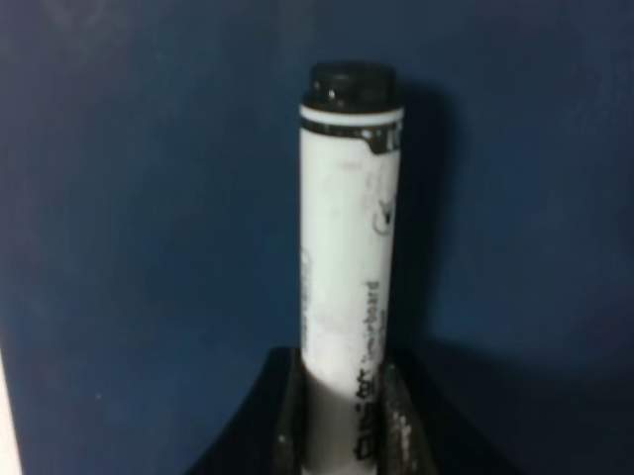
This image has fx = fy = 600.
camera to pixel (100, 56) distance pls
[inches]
about 4.6 inches
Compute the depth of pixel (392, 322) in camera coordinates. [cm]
about 12.7 centimeters
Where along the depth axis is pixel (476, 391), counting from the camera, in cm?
about 13.0 centimeters
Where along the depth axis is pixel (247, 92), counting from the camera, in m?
about 0.116 meters
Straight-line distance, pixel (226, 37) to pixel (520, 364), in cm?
about 8.8 centimeters
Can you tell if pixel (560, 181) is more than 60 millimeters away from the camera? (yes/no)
yes
